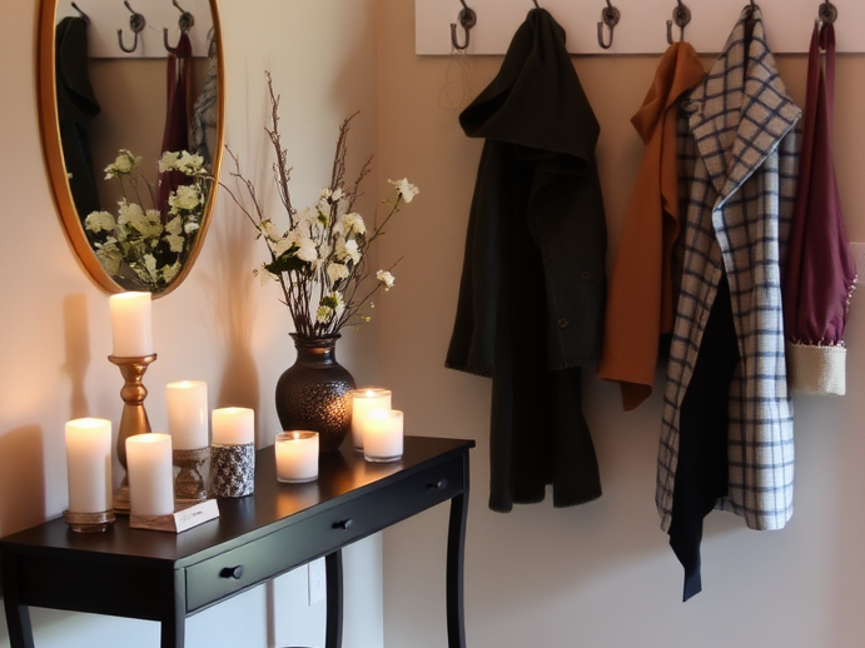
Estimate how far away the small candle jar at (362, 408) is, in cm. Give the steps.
Edges: (363, 387), (361, 450)
Real span ≈ 13.0 cm
Apparent span = √((363 − 361)² + (450 − 387)²) = 63 px
Focal length ≈ 1700 px
Distance from the camera = focal length × real span / apparent span = 1700 × 13.0 / 63 = 350.8 cm
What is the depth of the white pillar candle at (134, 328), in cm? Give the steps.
Edges: (127, 291), (131, 357)
Real span ≈ 11.6 cm
Apparent span = √((131 − 127)² + (357 − 291)²) = 66 px
Distance from the camera = focal length × real span / apparent span = 1700 × 11.6 / 66 = 298.8 cm
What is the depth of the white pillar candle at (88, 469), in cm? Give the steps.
Edges: (88, 416), (88, 514)
Real span ≈ 16.2 cm
Apparent span = 514 − 416 = 98 px
Distance from the camera = focal length × real span / apparent span = 1700 × 16.2 / 98 = 281.0 cm
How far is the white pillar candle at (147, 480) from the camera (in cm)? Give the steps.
Edges: (147, 432), (152, 516)
Real span ≈ 14.1 cm
Apparent span = √((152 − 147)² + (516 − 432)²) = 84 px
Distance from the camera = focal length × real span / apparent span = 1700 × 14.1 / 84 = 285.4 cm
